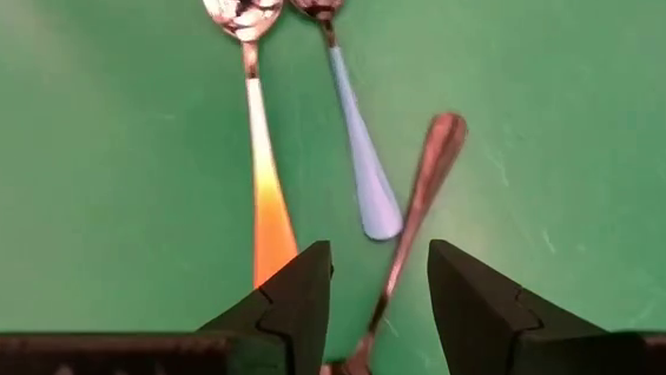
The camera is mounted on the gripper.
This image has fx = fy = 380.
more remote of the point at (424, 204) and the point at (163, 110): the point at (163, 110)
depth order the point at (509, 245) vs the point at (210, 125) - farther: the point at (210, 125)
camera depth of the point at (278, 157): 19.1 cm
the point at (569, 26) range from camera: 20.0 cm
